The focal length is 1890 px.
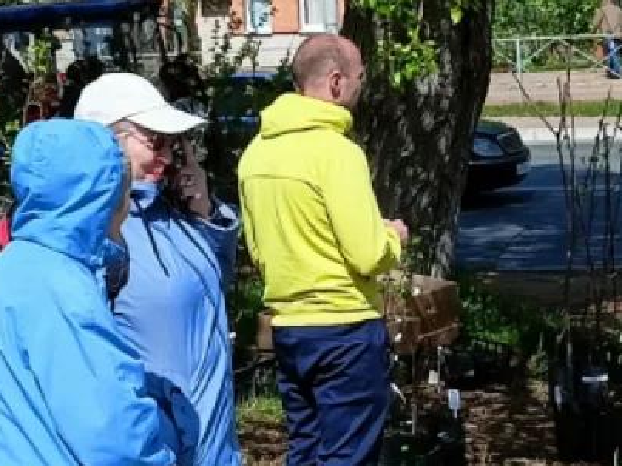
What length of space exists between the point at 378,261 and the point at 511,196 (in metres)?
15.7

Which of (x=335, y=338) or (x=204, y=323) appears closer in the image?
(x=204, y=323)

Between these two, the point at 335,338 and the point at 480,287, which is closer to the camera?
the point at 335,338

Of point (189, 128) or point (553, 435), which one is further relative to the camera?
point (553, 435)

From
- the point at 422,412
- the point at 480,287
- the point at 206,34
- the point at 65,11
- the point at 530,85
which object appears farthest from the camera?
the point at 206,34

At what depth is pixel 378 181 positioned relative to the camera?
33.1ft

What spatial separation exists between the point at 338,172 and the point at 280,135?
240 mm

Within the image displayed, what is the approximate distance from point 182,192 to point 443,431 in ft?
11.0

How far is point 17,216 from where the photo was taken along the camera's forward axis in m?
3.66

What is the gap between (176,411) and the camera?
13.7 feet

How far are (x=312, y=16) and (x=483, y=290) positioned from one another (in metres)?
40.2

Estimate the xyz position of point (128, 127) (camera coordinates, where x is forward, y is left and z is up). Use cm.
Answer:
(428, 41, 24)

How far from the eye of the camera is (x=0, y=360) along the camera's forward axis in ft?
11.8

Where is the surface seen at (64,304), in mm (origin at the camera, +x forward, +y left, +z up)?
(3513, 458, -133)

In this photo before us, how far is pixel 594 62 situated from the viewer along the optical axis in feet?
108

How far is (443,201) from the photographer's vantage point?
33.5ft

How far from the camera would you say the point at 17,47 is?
62.2 feet

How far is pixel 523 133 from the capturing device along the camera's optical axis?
92.5 ft

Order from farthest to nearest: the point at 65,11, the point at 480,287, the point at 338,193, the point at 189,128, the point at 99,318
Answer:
the point at 65,11
the point at 480,287
the point at 338,193
the point at 189,128
the point at 99,318

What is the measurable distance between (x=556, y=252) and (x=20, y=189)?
12557 mm

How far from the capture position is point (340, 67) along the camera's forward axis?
208 inches

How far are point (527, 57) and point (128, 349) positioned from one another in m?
31.9

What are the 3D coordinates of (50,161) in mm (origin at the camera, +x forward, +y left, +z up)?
(3566, 491, 135)
